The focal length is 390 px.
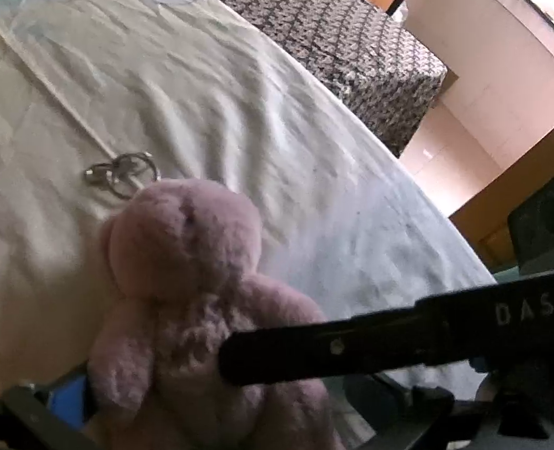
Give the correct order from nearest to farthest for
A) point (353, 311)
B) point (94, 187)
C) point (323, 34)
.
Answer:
point (94, 187)
point (353, 311)
point (323, 34)

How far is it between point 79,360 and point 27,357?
0.076 feet

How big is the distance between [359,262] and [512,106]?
2319mm

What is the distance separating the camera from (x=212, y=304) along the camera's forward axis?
122mm

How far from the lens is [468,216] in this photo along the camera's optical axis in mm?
1341

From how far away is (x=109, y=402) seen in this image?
3.98 inches

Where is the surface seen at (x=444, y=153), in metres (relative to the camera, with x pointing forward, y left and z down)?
(1.959, -0.907, -0.398)

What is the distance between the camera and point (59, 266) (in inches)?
6.22

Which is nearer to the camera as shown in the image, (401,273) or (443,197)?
(401,273)

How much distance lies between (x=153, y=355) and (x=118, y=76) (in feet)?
0.66

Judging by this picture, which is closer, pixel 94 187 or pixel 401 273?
pixel 94 187

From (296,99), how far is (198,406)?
0.809 feet

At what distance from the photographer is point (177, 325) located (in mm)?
116

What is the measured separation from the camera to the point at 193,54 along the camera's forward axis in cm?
28.1

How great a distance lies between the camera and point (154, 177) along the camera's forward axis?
0.672 ft

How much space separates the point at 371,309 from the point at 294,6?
713mm

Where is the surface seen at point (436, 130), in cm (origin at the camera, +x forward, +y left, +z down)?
(206.7, -91.2, -55.3)

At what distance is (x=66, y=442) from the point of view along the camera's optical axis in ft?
0.19

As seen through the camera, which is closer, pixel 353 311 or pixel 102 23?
pixel 353 311

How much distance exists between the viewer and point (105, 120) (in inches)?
8.38

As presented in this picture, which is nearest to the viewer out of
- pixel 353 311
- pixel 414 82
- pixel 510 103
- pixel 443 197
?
pixel 353 311

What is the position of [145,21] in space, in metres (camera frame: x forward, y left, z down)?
(0.288, 0.105, -0.176)

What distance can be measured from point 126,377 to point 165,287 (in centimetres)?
3.1
